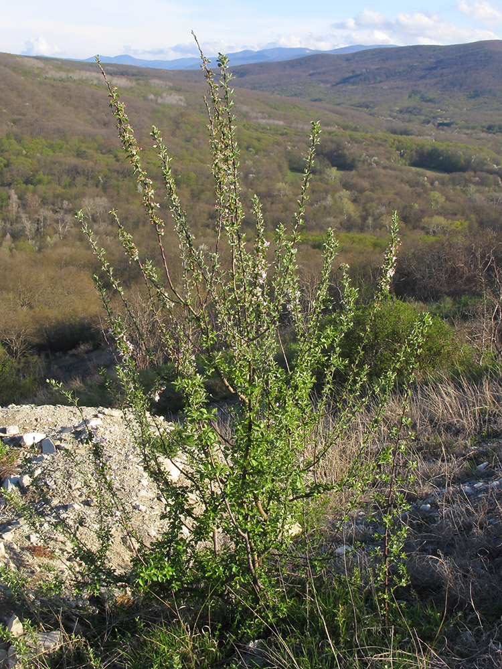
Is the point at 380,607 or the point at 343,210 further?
the point at 343,210

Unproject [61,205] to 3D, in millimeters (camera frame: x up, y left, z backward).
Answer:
(12030, 17716, -44281)

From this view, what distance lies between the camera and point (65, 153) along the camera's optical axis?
2047 inches

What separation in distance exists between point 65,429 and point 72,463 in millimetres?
1257

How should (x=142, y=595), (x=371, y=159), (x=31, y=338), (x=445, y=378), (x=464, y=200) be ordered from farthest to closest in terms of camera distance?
1. (x=371, y=159)
2. (x=464, y=200)
3. (x=31, y=338)
4. (x=445, y=378)
5. (x=142, y=595)

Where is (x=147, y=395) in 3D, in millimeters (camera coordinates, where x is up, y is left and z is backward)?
(-376, 635, -2914)

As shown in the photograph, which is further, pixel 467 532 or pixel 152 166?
pixel 152 166

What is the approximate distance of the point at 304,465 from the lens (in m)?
3.00

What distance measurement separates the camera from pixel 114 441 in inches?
238

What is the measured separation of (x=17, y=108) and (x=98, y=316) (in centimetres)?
4747

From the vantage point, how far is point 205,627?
9.39 feet

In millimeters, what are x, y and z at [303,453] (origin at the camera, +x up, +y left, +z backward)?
(-788, -348, -3145)

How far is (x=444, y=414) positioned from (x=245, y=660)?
3.70 meters

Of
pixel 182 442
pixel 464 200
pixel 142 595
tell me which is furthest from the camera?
pixel 464 200

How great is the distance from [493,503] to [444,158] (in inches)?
2273

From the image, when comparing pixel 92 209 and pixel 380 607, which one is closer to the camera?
pixel 380 607

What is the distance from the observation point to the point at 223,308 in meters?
2.61

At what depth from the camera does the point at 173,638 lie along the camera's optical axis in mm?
2650

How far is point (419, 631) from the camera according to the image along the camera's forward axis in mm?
2562

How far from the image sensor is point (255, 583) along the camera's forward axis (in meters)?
2.72

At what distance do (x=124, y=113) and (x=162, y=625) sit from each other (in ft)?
9.51

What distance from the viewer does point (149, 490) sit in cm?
499

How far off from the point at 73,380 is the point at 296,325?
16169 mm
